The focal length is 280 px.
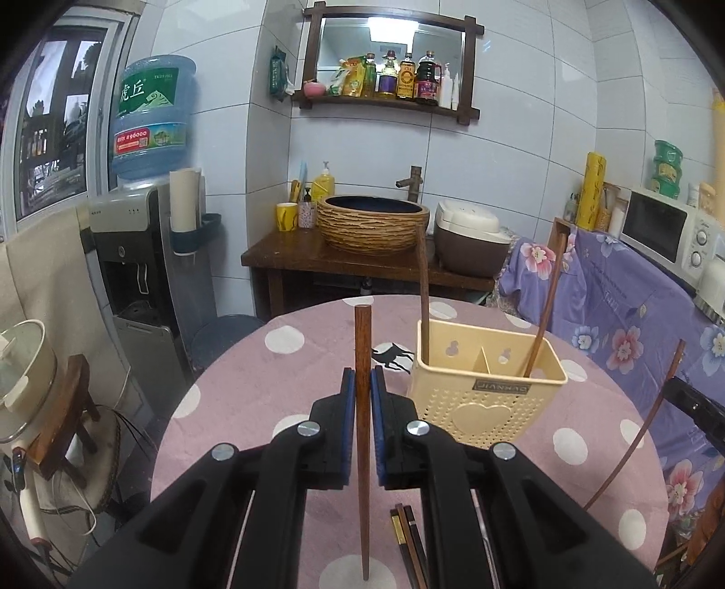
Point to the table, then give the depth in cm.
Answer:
[254,372], 38.7 cm

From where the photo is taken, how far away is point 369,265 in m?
0.799

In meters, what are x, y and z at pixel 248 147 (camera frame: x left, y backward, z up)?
(0.358, -0.710, 0.488)

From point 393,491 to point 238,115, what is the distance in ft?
3.187

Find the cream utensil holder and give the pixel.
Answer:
(487, 399)

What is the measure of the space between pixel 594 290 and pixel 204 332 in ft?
4.743

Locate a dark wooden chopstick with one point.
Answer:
(361, 408)

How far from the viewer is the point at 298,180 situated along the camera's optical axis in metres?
1.064

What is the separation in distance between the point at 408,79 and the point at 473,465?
1.195 meters

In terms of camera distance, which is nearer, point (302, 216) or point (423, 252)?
point (423, 252)

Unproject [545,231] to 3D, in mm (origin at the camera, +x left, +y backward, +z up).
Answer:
(-913, -1141, 367)

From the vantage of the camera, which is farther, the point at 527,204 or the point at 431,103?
the point at 527,204

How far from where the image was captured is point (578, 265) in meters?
0.874

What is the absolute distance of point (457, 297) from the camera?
0.876m

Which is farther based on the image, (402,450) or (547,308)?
(547,308)

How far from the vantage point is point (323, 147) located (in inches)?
41.22

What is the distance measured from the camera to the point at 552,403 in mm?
357

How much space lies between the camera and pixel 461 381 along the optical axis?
0.204m

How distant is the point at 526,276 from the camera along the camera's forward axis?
75.6 cm

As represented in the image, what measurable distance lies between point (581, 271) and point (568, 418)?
827mm
